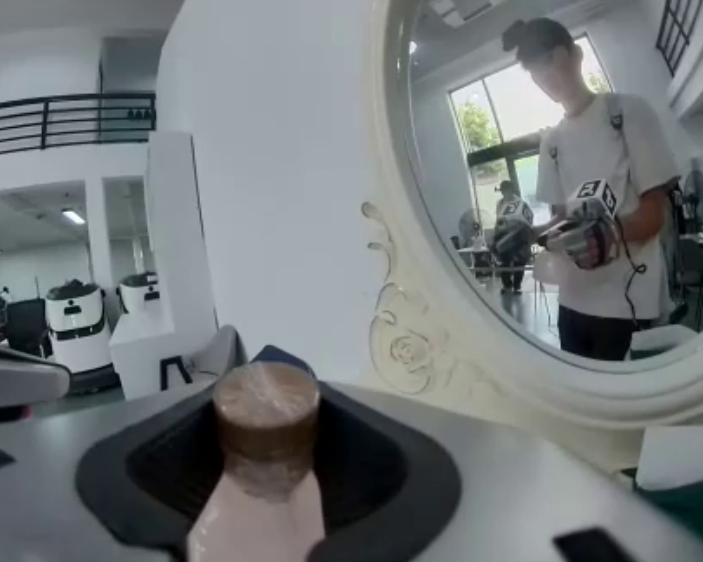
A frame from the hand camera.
Check whether the distance from the camera to the spot at <228, 294> is below 400 millimeters.
no
Check whether the distance from the camera to the spot at <436, 231> is below 200 millimeters.
no
Check whether the distance from the camera to the spot at <413, 80> is below 210 millimeters.
no
Check whether the distance from the camera to the spot at <316, 247> is below 300 millimeters.
no
Check whether the distance from the camera to the spot at <269, 210> is below 1000 millimeters.
yes
Check whether the distance from the camera to the spot at <457, 320> is below 700 millimeters.
yes
How far does the spot at <181, 245> sit from the spot at <413, 80>?
approximately 1282 millimeters
From where this photo was taken, how far away is the spot at <181, 245>?
approximately 1148 millimeters
